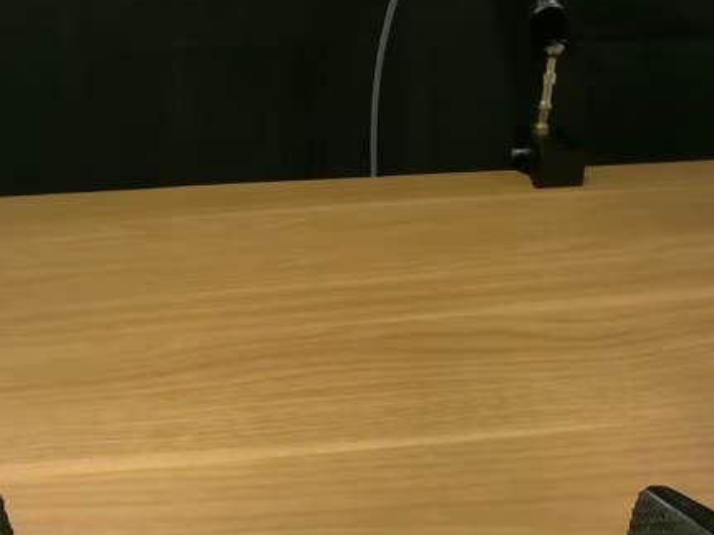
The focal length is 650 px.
[request] Range to the spot at pixel (322, 103) in cm? Just the number.
[reply] 67.3
[request] Range to the spot at pixel (252, 108) in cm? Just the number.
[reply] 66.6
[request] Range to the spot at pixel (287, 409) in cm? Just the number.
[reply] 33.2
[request] Range to the spot at pixel (171, 360) in cm? Just the number.
[reply] 36.7
[request] Range to the spot at pixel (310, 472) in cm? Just the number.
[reply] 29.4
[request] Range to the spot at pixel (166, 332) in cm? Just the number.
[reply] 39.1
[request] How far does the camera sit from the spot at pixel (144, 453) in cm? Just the number.
[reply] 30.1
[request] In the actual world, the spot at pixel (166, 332) is how far from the spot at pixel (322, 103) in cm? Just the number.
[reply] 36.0
